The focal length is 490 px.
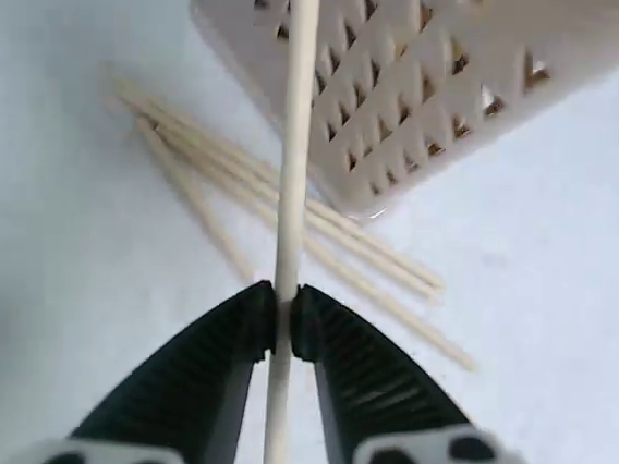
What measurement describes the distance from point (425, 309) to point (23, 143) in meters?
0.195

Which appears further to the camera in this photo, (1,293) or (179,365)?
(1,293)

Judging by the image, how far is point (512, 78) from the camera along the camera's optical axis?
13.6cm

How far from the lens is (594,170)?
0.952ft

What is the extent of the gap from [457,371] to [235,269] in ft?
0.387

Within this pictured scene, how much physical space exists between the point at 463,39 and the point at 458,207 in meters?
0.132

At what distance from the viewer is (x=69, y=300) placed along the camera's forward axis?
0.200 m

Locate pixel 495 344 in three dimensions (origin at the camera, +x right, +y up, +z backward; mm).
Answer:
(94, -57, -246)

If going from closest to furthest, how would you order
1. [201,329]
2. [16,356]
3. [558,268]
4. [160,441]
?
[160,441] → [201,329] → [16,356] → [558,268]

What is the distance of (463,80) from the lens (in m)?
0.147

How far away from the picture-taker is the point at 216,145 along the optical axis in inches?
9.07

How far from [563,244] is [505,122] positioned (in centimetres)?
15.3

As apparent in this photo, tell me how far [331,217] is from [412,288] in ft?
0.175

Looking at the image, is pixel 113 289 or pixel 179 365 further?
pixel 113 289

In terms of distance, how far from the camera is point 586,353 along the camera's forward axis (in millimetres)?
259

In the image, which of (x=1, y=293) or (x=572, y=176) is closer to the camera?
(x=1, y=293)

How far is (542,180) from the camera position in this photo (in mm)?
278

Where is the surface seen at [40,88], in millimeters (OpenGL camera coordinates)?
(-116, 62, -215)

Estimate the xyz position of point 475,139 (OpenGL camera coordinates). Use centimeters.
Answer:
(5.4, 3.0, -16.0)

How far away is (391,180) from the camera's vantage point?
20.3cm

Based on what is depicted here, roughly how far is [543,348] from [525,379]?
0.065 feet

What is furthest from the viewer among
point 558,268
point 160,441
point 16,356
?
point 558,268

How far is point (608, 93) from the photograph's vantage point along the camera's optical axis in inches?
12.17
